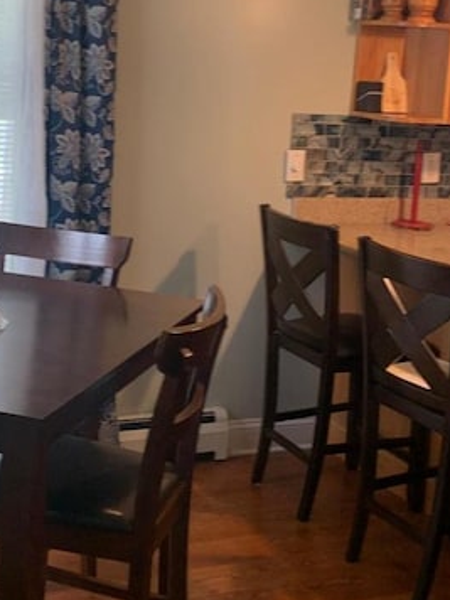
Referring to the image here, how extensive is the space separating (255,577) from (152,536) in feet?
3.58

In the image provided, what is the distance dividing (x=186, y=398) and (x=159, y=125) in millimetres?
1652

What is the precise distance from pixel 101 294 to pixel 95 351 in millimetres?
486

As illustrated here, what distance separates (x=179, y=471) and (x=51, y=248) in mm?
874

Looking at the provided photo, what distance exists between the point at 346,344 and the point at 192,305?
0.98 meters

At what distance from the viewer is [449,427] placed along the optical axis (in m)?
2.75

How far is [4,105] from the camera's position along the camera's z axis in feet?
10.0

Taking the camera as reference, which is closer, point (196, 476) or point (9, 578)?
point (9, 578)

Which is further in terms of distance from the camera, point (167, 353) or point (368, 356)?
point (368, 356)

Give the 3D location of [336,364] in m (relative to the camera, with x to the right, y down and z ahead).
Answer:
(0.36, 0.21, 3.25)

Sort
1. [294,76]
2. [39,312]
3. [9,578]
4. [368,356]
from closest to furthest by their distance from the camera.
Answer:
[9,578], [39,312], [368,356], [294,76]

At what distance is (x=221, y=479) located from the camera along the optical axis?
357 cm

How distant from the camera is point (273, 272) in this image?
3.39 meters

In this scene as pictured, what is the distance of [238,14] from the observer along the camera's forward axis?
3383 mm

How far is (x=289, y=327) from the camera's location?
340 centimetres

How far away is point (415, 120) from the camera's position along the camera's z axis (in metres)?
3.58

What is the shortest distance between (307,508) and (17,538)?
1728 mm

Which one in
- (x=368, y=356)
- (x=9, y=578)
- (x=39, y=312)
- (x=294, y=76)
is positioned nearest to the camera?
(x=9, y=578)

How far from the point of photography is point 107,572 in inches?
114

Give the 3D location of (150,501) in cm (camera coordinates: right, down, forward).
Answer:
(-14, 38, 188)

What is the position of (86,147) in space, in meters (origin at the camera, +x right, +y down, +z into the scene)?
(-0.47, -0.51, 3.16)

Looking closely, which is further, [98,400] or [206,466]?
[206,466]

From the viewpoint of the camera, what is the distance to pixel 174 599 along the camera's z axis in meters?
2.23
